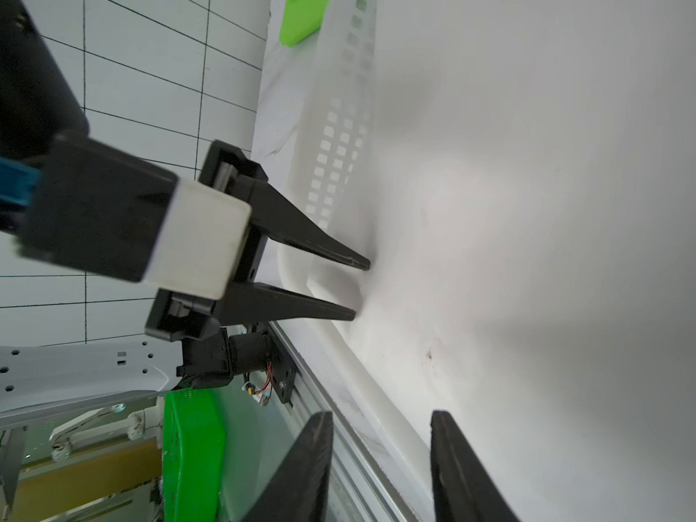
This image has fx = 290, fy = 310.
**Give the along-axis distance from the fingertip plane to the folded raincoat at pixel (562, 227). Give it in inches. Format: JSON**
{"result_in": 2.3}

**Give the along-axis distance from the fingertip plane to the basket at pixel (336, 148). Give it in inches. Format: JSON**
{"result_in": 6.9}

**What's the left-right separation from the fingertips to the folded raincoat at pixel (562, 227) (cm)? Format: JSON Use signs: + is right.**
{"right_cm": 7.7}

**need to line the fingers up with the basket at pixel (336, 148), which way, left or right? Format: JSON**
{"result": "left"}

